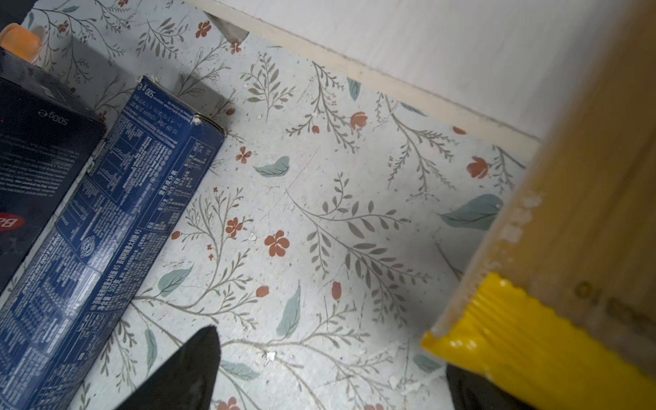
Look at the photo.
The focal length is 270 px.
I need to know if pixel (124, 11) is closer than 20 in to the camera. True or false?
True
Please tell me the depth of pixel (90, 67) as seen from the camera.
The depth is 11.1 in.
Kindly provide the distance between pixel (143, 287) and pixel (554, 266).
Somewhere around 9.4 in.
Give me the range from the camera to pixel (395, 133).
Approximately 6.7 in.
